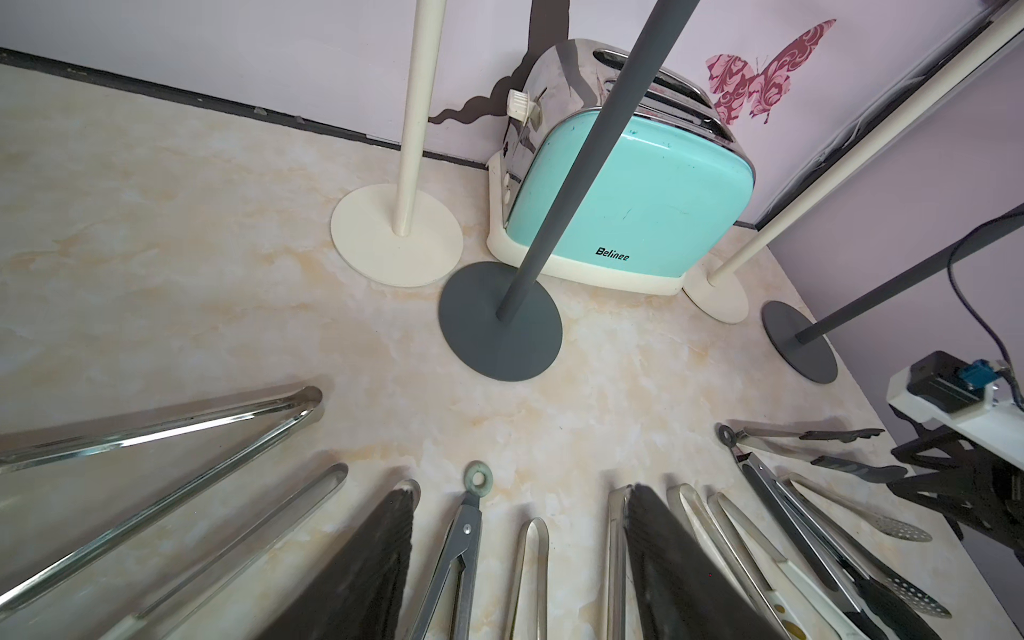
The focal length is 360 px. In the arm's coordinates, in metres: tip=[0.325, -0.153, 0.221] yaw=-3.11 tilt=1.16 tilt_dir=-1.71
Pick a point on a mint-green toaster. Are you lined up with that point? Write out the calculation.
Mint-green toaster: pixel (666, 198)
Going straight down, the gripper lands at: (412, 566)
Offset right in the image ≈ 0.185 m
Offset up in the image ≈ 0.281 m
Image right, in the arm's axes = (cos(yaw), sin(yaw)) = (cos(-3.11), sin(-3.11)) = (-1.000, -0.032)
Image up, in the arm's axes = (-sin(yaw), cos(yaw)) = (0.032, -1.000)
Move = offset right × image right + offset up × image up = 0.185 × (-1.000, -0.032) + 0.281 × (0.032, -1.000) = (-0.176, -0.287) m
Target = tip + move = (0.325, -0.153) + (-0.176, -0.287) = (0.149, -0.440) m
Distance to move = √((-0.176)² + (-0.287)²) = 0.337 m
Lined up (within 0.02 m)? 0.337 ≥ 0.02, so no
